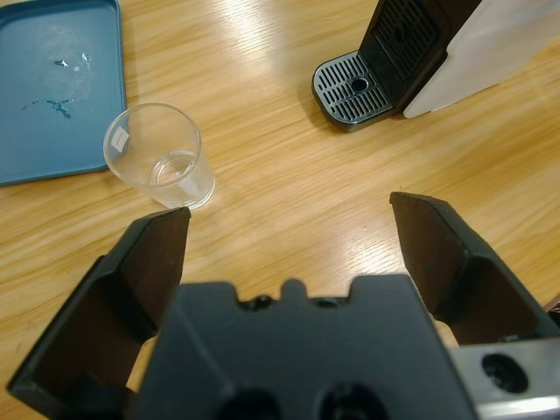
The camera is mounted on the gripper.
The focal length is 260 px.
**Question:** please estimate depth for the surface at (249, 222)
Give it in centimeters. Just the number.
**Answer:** 28.1

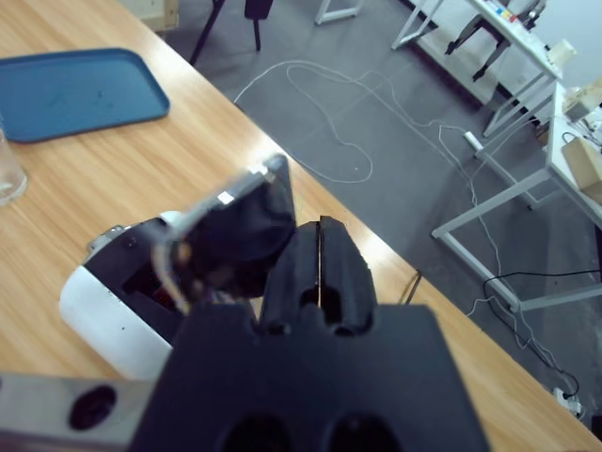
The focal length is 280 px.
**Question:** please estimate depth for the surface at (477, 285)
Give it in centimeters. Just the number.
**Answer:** 173.7

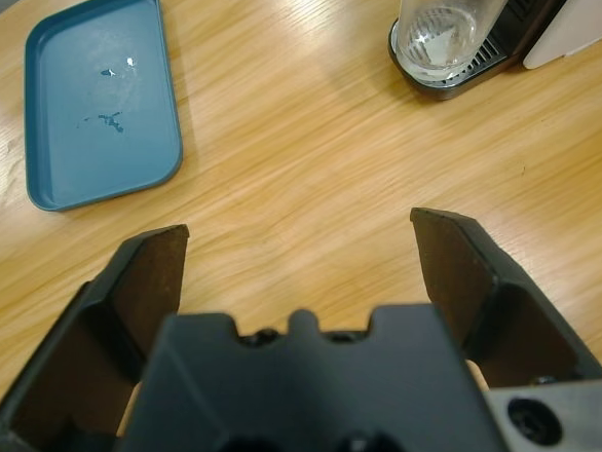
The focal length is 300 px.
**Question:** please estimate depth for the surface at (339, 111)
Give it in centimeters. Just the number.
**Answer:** 29.4

